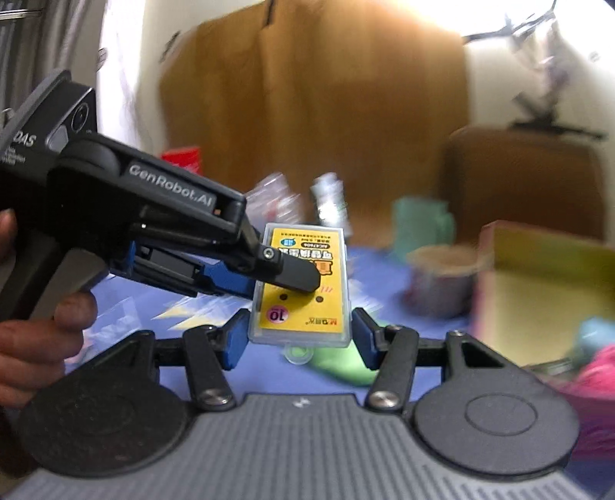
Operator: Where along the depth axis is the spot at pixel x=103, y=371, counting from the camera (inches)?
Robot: Maybe 2 in.
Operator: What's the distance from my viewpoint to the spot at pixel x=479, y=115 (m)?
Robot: It's roughly 0.39 m from the lens.
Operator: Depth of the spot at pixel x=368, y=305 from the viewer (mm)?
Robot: It's about 294 mm away.
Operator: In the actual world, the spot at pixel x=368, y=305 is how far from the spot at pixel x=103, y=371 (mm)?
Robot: Estimated: 270 mm.
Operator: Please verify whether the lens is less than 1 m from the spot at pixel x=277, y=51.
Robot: yes
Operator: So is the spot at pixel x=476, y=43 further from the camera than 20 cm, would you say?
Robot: yes
